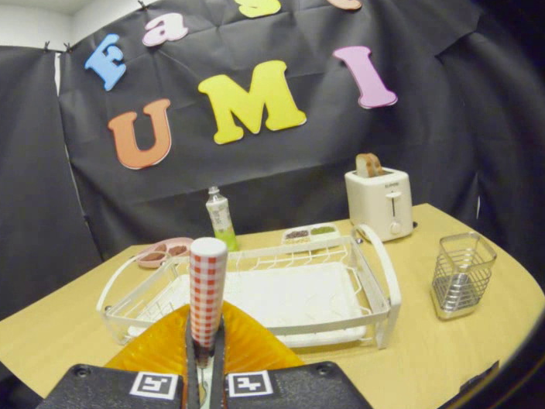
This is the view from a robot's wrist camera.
Of the spot at pixel <50, 200> and the spoon near <208, 283>, the camera is farther from the spot at pixel <50, 200>.
For the spot at pixel <249, 120> versus the orange ribbed plate near <255, 343>, the deeper object is the spot at pixel <249, 120>.
The actual distance between the orange ribbed plate near <255, 343> and the white toaster near <378, 203> is close to 20.0 inches.
Comparing how far the small white snack tray near <311, 233> and the white toaster near <378, 203> are from the camera, the farther is the small white snack tray.
As the crow flies, the spoon near <208, 283> to the small white snack tray near <311, 233> is 26.0 inches.
Relative to the camera, the spot at pixel <8, 230> sits at a depth of 21.1 inches.
Seen from the camera, the spot at pixel <176, 183> lies at a depth of 35.5 inches.
